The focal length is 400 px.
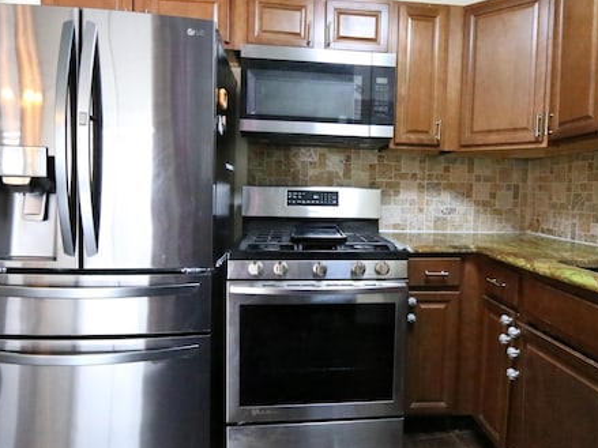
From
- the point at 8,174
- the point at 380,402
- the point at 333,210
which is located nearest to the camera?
the point at 8,174

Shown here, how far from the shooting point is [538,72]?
5.71ft

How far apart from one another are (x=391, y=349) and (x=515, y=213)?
4.30 feet

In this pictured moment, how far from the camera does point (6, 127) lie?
1.49 m

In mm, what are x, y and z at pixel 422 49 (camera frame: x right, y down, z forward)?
(647, -902, 1993)

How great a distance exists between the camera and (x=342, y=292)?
5.48ft

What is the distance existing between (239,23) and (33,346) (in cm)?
163

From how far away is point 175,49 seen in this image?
1.50 metres

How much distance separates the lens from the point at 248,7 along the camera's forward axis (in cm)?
195

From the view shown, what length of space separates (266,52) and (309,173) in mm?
701

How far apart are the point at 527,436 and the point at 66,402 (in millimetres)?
1695

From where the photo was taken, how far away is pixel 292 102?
1.93 m

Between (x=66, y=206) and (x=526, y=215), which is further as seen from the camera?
(x=526, y=215)

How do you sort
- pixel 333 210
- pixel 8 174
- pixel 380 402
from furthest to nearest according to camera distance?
pixel 333 210 → pixel 380 402 → pixel 8 174

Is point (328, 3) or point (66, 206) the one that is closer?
point (66, 206)

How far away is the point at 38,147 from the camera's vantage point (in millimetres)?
1467

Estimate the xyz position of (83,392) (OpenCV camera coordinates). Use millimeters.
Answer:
(-779, 617, 1529)

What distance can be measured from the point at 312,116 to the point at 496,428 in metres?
1.62

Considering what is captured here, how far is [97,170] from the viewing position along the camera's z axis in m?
1.50

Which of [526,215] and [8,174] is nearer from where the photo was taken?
[8,174]

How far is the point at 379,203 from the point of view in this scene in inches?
87.7

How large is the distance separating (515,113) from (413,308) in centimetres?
106

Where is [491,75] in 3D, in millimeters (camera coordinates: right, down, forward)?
(965, -743, 1899)
